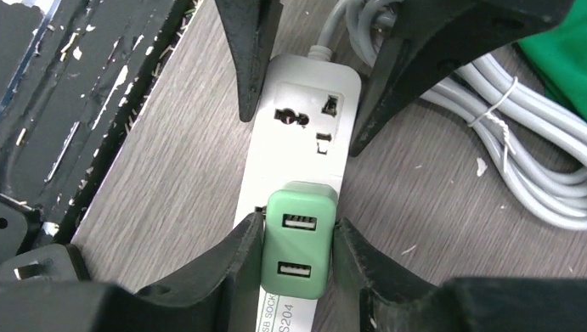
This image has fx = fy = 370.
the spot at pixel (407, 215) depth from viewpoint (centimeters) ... 21
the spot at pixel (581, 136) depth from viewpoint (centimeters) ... 18
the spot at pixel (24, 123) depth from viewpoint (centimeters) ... 21
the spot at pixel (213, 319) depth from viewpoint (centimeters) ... 7
